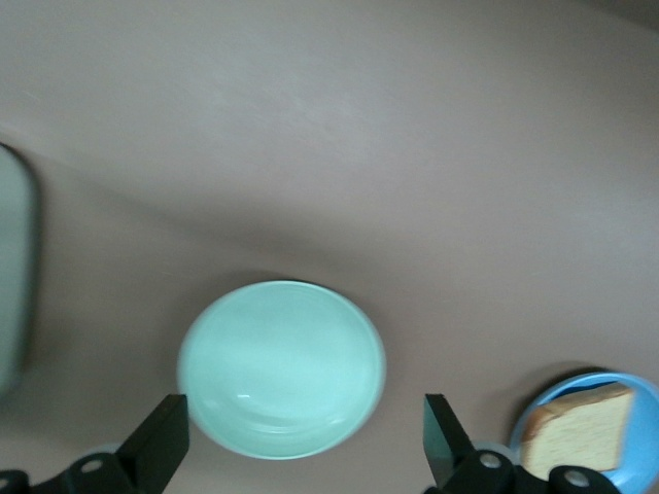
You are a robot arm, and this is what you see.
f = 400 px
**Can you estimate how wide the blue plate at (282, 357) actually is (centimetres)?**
21.1 centimetres

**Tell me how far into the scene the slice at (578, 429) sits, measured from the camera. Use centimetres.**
42.8 centimetres

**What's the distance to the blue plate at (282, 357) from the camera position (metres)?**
0.411 metres

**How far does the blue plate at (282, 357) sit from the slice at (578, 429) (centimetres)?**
32.8 centimetres

